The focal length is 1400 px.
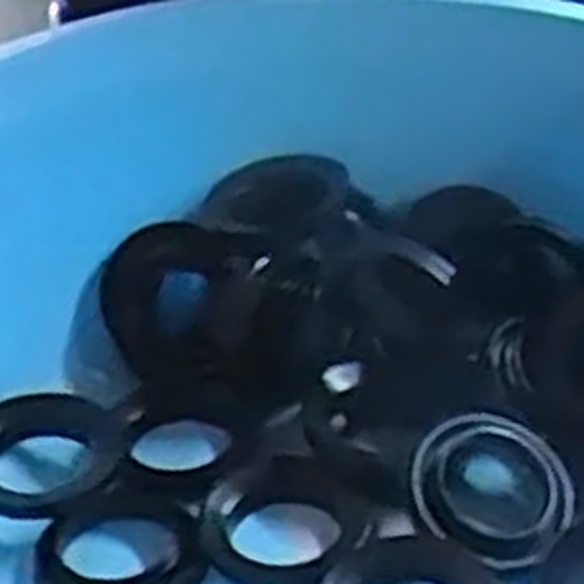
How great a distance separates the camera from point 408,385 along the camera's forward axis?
0.533m

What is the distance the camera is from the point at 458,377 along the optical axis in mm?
529

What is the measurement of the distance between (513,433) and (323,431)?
0.239ft

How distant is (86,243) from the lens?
582mm

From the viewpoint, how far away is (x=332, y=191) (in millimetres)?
578

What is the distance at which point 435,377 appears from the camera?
0.530 meters

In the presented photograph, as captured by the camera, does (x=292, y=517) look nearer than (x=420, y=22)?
Yes

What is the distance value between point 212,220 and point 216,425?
8.5cm

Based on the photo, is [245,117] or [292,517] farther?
[245,117]

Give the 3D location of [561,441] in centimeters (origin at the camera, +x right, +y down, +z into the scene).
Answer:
(10.0, 5.5, 51.3)

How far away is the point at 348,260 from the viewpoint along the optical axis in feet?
1.831

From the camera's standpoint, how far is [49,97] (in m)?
0.559

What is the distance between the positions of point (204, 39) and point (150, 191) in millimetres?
66

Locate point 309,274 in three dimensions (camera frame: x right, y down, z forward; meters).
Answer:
(0.007, -0.007, 0.556)

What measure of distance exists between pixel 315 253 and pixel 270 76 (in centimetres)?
7.7

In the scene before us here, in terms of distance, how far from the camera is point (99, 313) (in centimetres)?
58.3

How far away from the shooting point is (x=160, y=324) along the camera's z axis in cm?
57.0

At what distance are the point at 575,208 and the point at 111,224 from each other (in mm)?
190

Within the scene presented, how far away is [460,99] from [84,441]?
203 mm

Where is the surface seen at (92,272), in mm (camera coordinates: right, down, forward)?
(-83, -8, 583)
